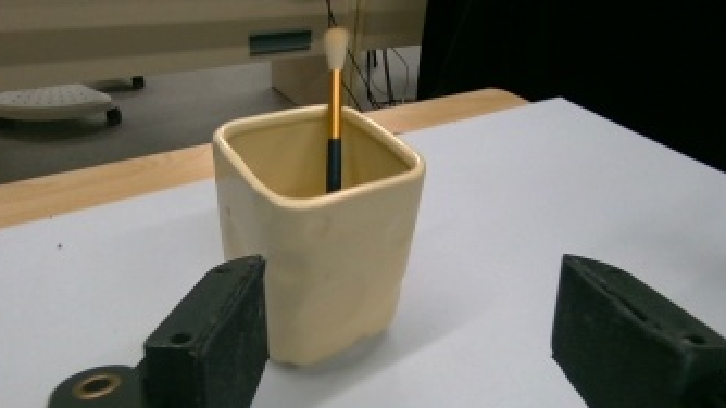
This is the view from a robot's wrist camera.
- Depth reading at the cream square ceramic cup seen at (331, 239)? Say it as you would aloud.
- Twenty centimetres.
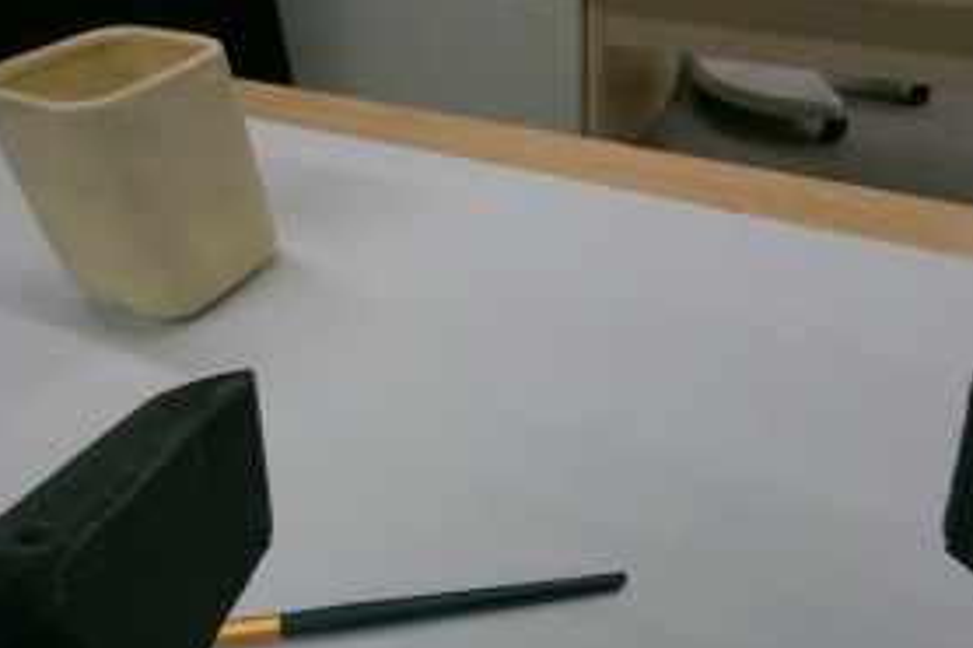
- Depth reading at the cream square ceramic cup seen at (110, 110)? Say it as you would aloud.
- Twenty-nine centimetres.
